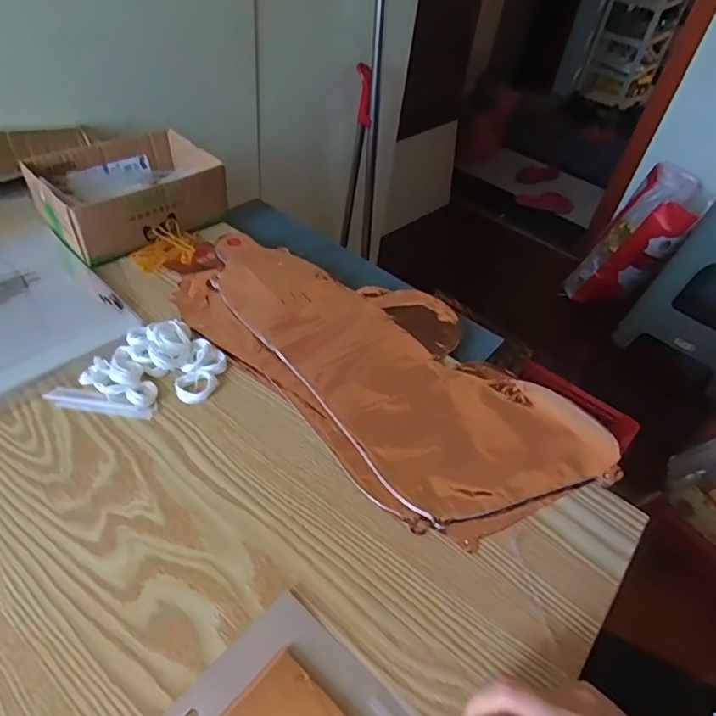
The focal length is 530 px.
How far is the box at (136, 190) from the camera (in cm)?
61.9
